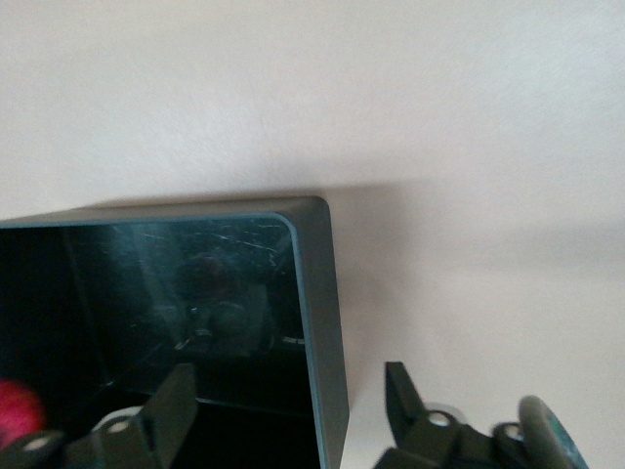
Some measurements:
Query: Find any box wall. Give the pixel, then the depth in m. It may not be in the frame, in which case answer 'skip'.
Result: [317, 293], 0.240 meters
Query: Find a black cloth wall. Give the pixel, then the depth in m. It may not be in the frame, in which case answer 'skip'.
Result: skip
